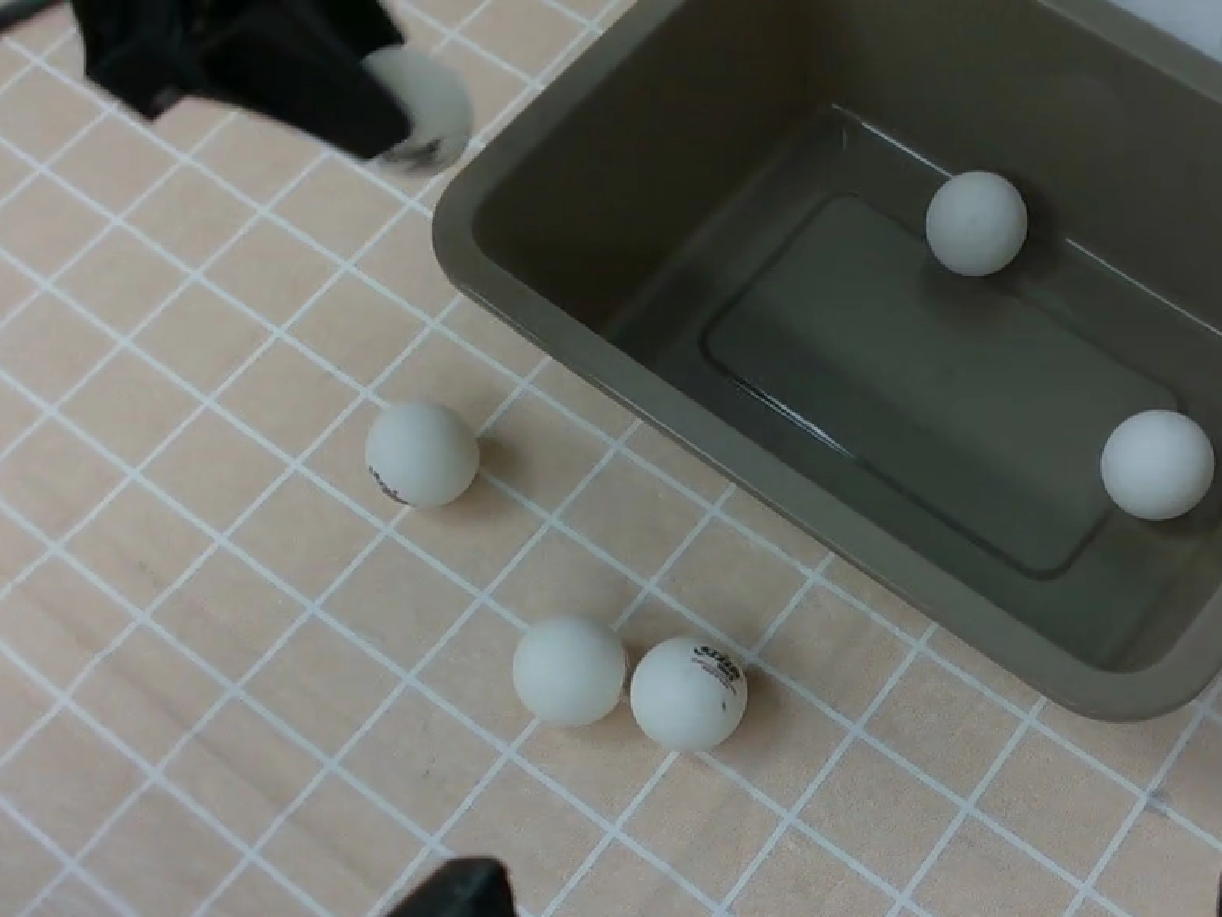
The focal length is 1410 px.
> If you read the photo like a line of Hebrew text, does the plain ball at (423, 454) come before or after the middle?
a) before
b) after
b)
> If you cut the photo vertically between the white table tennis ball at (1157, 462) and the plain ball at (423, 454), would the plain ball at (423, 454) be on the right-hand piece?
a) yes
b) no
b)
